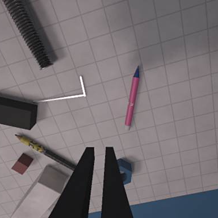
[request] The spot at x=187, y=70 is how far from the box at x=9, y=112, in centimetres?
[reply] 25.4 cm
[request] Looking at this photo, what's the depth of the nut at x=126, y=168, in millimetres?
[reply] 290 mm
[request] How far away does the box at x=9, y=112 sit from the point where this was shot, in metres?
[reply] 0.253 m
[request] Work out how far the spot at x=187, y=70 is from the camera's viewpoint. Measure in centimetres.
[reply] 24.5 cm
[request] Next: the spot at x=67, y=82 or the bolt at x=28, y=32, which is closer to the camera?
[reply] the bolt at x=28, y=32
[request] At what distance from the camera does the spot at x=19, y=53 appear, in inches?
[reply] 9.6 in
